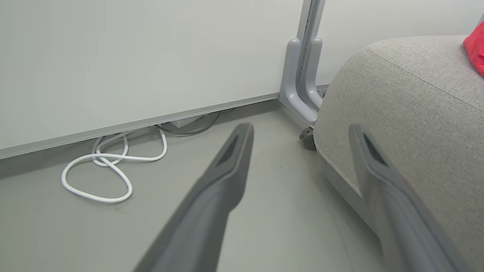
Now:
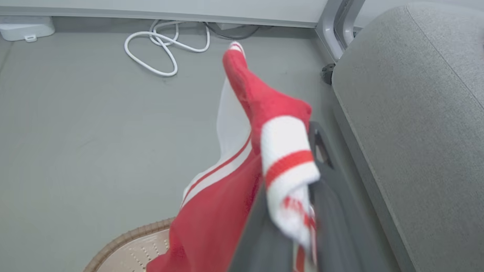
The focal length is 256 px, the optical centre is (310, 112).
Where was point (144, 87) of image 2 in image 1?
[92, 225]
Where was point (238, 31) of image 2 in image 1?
[197, 124]
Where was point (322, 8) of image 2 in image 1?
[279, 76]
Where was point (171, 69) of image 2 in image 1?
[124, 191]
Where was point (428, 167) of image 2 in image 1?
[473, 213]
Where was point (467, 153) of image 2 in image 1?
out of view
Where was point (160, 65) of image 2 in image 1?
[110, 190]
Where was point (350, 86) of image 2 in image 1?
[339, 145]
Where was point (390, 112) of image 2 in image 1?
[398, 162]
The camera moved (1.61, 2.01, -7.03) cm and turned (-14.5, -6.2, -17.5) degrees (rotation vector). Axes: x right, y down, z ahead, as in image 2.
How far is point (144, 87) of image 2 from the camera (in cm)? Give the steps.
Match in image 1: (92, 225)
Lens distortion: too large to triangulate
Estimated depth ≈ 54.3 cm
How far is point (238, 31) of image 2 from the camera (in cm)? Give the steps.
Match in image 1: (197, 124)
Lens distortion: small
Without the rotation = (197, 124) rotated by (14.5, 6.2, 17.5) degrees = (236, 30)
Parallax in x = 236 − 238 = -2 px, too small to triangulate
Estimated depth ≈ 73.7 cm
